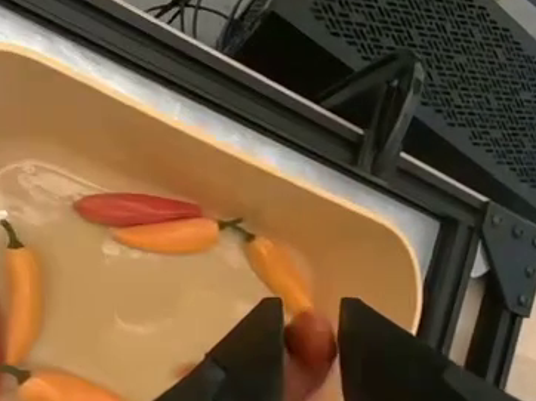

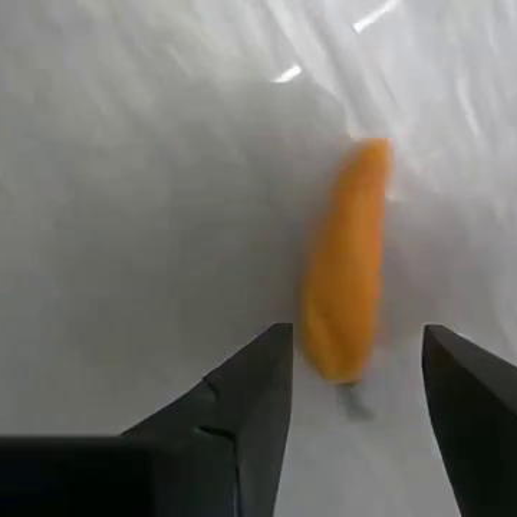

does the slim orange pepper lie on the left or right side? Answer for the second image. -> right
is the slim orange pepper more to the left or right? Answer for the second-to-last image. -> left
